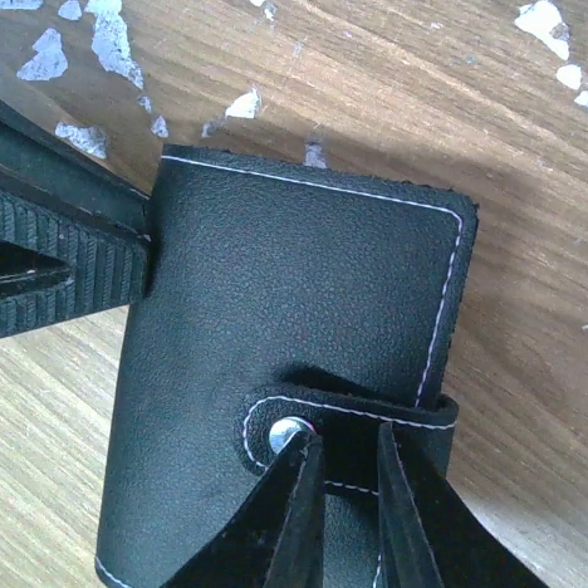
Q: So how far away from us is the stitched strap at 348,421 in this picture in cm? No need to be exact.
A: About 9 cm.
